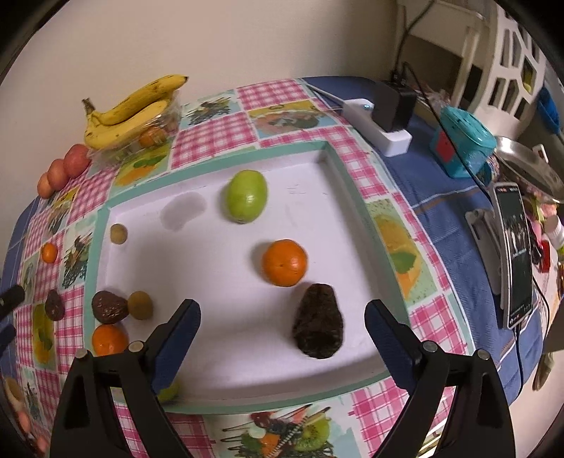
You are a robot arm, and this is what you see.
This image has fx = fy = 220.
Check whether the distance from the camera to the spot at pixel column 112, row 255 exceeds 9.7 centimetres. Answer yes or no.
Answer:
yes
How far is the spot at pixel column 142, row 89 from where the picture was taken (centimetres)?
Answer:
approx. 23.7 centimetres
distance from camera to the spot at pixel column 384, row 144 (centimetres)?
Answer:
approx. 23.8 centimetres
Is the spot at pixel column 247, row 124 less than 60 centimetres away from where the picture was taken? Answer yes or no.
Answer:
yes
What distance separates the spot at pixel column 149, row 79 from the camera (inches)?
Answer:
approx. 11.4 inches
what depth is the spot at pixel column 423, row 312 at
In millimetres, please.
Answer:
approx. 156 millimetres
